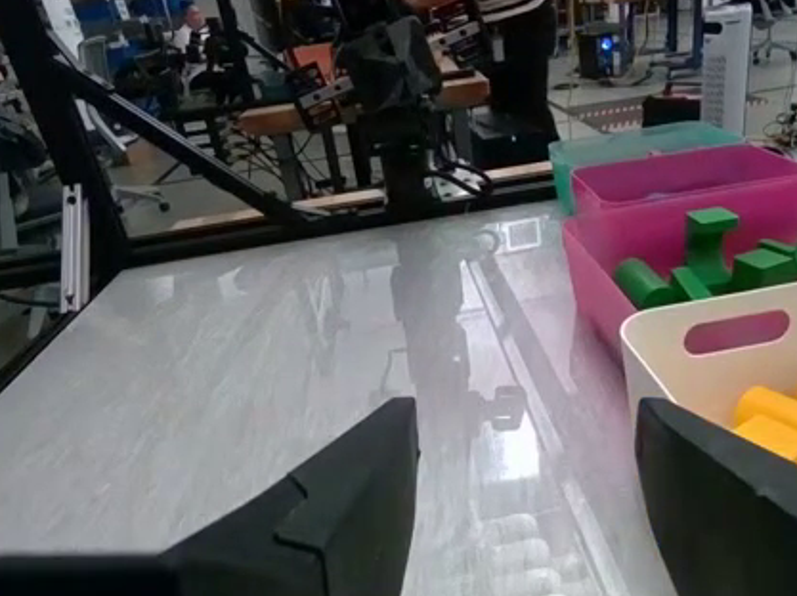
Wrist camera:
How much farther forward along the approach axis is the green block at 765,268 than the fingertips? (in cm) -> 33.9 cm.
I'm aiming for the green block at 765,268: left or right from here? -> Right.
